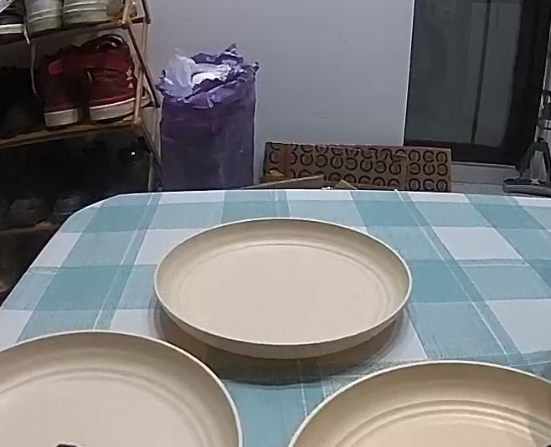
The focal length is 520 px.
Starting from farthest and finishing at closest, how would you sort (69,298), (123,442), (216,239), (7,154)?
1. (7,154)
2. (216,239)
3. (69,298)
4. (123,442)

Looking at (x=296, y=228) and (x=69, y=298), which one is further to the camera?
(x=296, y=228)

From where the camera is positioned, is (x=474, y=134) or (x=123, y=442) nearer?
(x=123, y=442)

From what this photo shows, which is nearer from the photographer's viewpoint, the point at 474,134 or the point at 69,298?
the point at 69,298

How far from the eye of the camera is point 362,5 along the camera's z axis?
1194mm

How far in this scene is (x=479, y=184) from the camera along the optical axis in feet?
6.709

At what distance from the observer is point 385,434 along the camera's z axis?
25.7 cm

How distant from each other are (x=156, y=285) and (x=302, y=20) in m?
1.004

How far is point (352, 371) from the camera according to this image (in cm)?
32.2

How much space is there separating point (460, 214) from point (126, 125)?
2.392ft

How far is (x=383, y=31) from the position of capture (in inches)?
48.13

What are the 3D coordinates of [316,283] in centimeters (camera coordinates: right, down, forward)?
(3.4, 4.9, 42.2)

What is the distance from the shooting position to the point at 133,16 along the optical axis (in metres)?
1.076

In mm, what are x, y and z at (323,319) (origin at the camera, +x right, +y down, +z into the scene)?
(36, 71, 377)

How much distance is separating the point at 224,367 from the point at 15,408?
140mm

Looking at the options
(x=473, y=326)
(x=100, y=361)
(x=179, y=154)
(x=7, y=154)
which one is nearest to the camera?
(x=100, y=361)

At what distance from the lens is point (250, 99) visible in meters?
1.098

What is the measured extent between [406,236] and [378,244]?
0.091 metres

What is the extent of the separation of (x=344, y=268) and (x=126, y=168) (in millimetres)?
861

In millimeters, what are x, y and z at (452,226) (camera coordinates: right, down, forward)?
(193, 0, 542)

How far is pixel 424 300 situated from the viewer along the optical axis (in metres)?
0.405

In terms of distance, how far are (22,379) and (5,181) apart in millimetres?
1026

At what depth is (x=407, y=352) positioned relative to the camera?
33.9 centimetres
